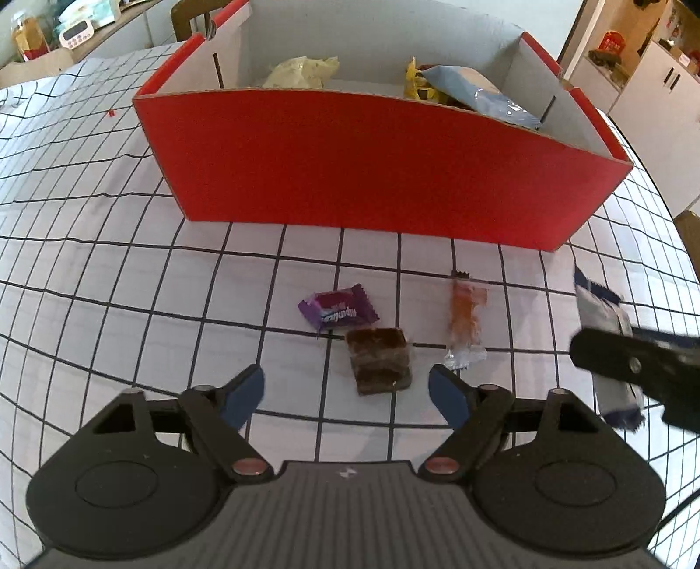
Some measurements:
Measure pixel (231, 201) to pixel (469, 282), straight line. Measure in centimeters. 16.2 centimeters.
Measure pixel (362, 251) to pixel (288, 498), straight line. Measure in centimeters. 17.4 centimeters.
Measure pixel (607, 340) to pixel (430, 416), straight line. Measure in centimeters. 10.5 centimeters.
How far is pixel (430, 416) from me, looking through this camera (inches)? 6.7 inches.
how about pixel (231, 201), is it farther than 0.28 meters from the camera No.
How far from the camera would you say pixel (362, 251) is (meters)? 0.211 meters.
